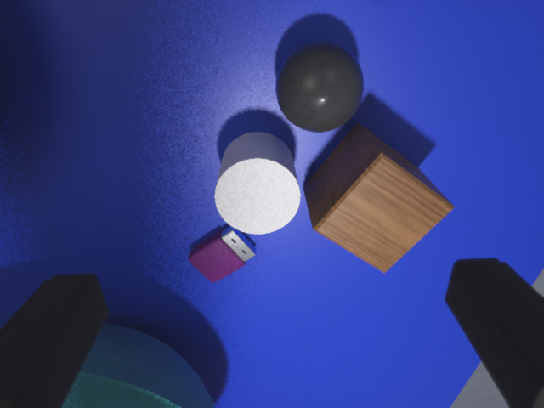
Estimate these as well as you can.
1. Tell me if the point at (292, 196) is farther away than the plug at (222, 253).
no
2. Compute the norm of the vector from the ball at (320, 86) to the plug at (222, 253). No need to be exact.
approx. 13 cm
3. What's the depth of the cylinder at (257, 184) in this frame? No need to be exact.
approx. 18 cm
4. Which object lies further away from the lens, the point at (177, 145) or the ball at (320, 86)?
the point at (177, 145)
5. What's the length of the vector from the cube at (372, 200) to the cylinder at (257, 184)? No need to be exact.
approx. 6 cm
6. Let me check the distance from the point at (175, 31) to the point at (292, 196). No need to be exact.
approx. 10 cm
